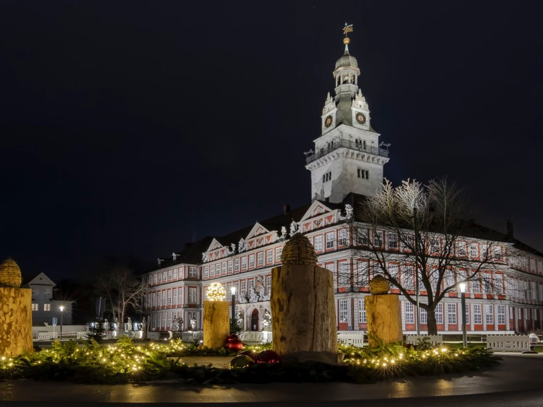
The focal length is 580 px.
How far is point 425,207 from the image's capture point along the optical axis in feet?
125

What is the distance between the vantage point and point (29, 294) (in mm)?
13869

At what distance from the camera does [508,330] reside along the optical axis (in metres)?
61.0

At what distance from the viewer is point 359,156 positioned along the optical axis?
236ft

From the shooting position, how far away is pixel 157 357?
12034 mm

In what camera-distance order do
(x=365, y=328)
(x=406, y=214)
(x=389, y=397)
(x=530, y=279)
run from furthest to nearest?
1. (x=530, y=279)
2. (x=365, y=328)
3. (x=406, y=214)
4. (x=389, y=397)

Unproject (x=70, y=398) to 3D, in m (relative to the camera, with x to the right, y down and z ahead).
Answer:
(-3.12, 3.02, 9.00)

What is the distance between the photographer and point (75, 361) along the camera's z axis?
1171cm

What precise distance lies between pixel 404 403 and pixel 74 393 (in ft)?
17.6

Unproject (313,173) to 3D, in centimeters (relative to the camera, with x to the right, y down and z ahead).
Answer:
(550, -398, 7704)

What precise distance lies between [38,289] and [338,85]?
47778 millimetres

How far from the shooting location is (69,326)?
2424 inches

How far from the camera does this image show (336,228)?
53.6 metres

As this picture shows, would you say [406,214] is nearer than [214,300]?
No

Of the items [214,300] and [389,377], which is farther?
[214,300]

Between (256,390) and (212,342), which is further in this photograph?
(212,342)

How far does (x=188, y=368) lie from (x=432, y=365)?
18.2 ft

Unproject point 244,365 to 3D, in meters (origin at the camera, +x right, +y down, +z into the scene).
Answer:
(-0.56, 3.37, 12.11)

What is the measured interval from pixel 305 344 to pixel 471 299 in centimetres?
4979

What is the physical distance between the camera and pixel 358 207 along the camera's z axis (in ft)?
186

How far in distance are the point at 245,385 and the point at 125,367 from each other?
98.3 inches

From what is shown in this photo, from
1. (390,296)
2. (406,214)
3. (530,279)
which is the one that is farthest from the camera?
(530,279)

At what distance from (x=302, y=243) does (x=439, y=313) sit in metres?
45.7
